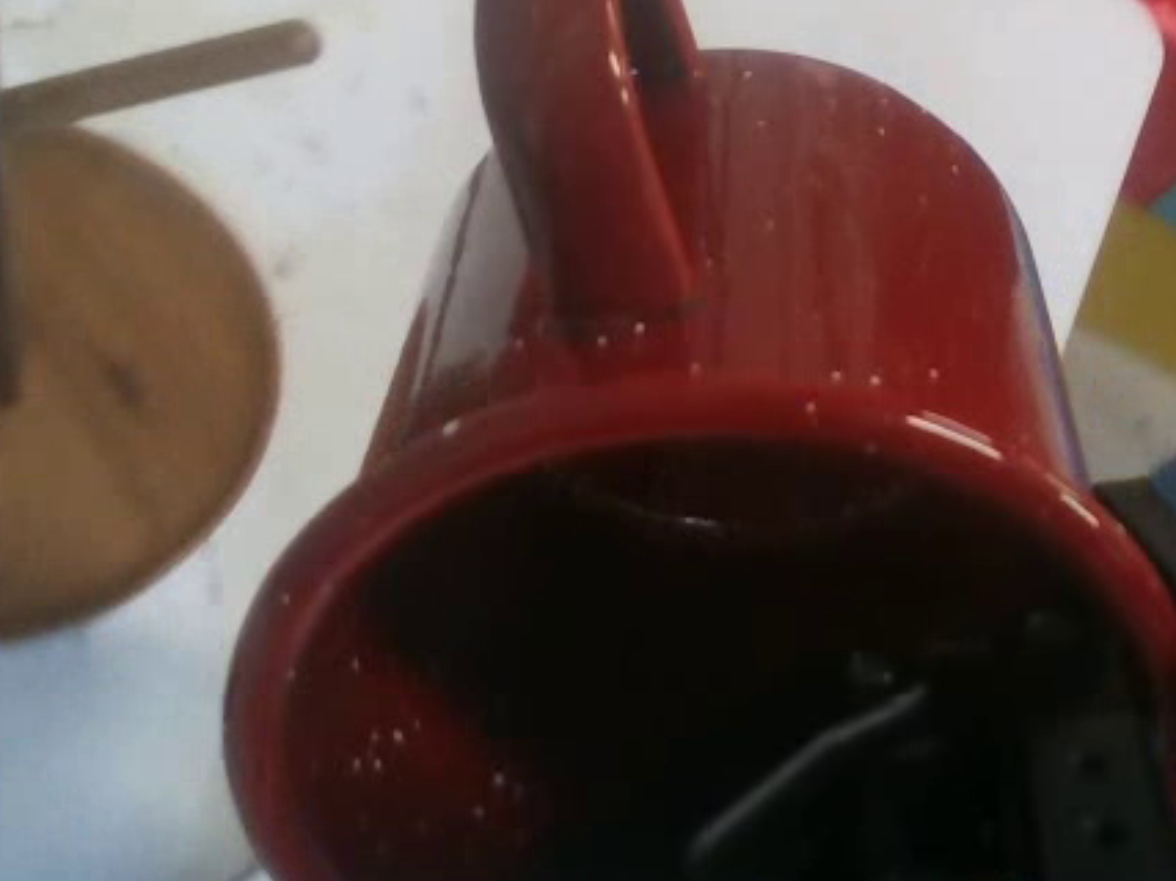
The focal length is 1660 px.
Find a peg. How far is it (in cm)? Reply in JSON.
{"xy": [163, 70], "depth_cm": 32.6}
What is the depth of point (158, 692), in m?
0.421
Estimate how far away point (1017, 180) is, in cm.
60.8
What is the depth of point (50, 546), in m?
0.419
